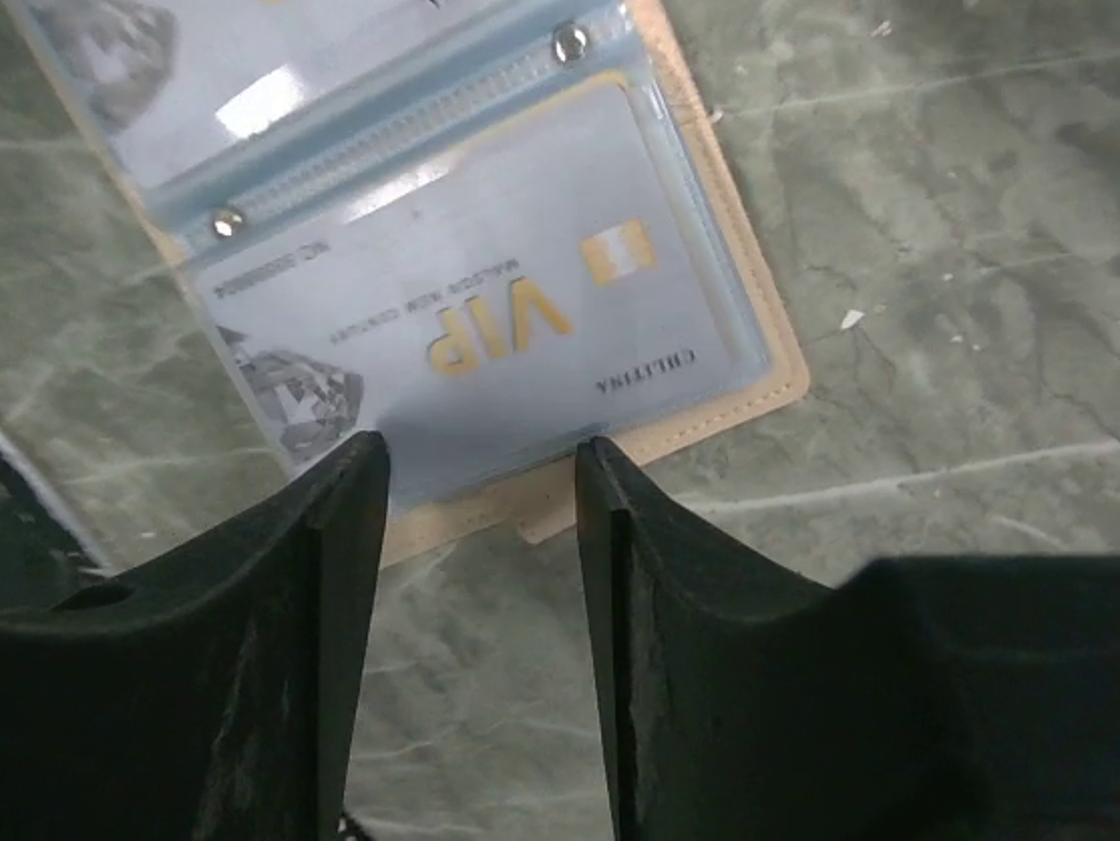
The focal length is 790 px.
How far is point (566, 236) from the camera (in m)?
0.138
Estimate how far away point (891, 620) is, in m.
0.032
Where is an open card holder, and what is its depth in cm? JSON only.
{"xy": [459, 218], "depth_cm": 13.9}
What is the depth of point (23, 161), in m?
0.154
